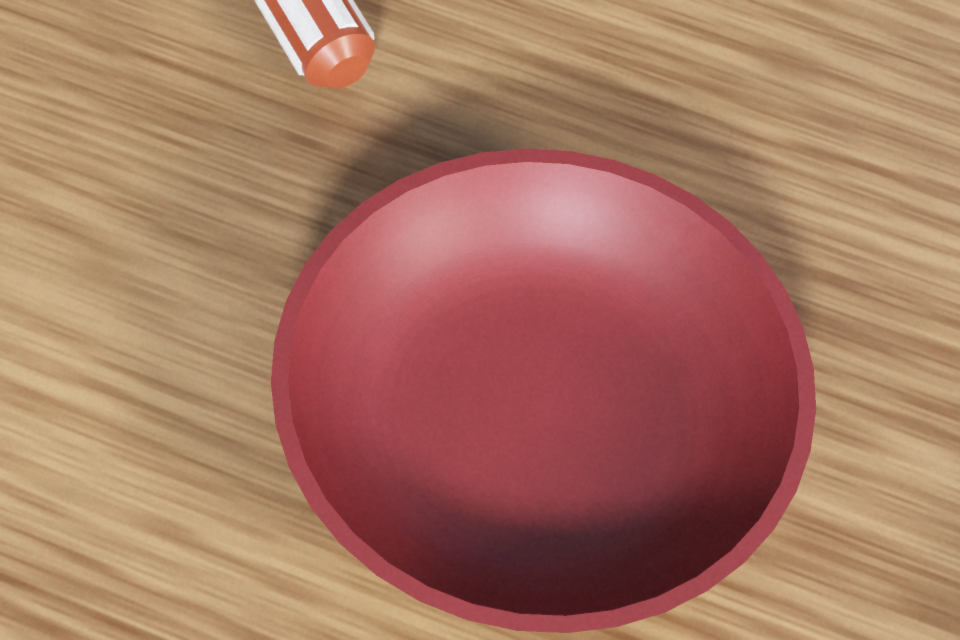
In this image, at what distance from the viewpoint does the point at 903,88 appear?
1.359 feet

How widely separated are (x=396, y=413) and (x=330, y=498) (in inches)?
1.16

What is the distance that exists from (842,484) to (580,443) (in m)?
0.05

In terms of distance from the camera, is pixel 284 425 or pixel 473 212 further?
pixel 473 212

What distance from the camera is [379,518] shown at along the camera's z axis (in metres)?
0.35

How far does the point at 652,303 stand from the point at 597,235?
0.02 m

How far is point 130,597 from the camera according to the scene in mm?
351

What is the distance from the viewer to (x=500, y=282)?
1.248 ft

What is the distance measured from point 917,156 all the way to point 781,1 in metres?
0.04

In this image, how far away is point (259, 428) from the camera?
368 mm

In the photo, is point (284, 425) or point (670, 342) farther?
point (670, 342)

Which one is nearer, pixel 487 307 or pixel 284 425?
pixel 284 425

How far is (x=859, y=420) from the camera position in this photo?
1.233 ft

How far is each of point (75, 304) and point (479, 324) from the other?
0.08 m

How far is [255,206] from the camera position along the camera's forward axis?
1.284 ft

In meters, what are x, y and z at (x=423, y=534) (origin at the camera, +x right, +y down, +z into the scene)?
(-0.010, 0.037, 0.352)

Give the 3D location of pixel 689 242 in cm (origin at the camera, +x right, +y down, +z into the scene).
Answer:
(3.9, -1.4, 37.5)

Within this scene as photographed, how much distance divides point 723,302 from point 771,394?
0.02 metres

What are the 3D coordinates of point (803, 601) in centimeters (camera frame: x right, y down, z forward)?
(5.7, 5.0, 35.7)

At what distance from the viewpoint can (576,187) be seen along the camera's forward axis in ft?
1.24

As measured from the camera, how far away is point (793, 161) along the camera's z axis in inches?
15.89
